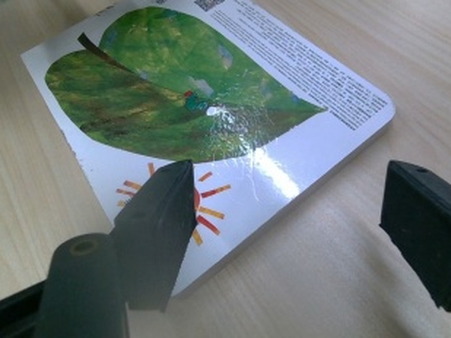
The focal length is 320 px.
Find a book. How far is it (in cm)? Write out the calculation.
Position in the image: (180, 78)
Edges: (89, 184), (285, 27)
Apparent size = sqrt((285 - 89)^2 + (184 - 27)^2) = 251 px
Physical size ≈ 12.6 cm
Depth = focal length * physical size / apparent size = 320 * 12.6 / 251 = 16.1 cm
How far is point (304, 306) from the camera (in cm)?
11.3
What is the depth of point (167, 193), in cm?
7.8
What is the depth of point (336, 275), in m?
0.117
